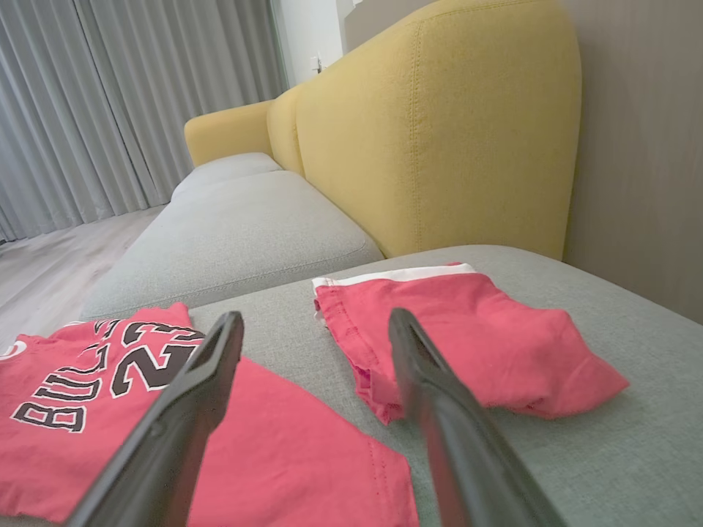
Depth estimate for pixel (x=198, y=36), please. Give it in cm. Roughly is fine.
Approximately 302 centimeters
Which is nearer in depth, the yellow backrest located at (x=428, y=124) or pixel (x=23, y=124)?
The yellow backrest located at (x=428, y=124)
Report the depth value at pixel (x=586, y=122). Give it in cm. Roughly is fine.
Approximately 63 centimeters
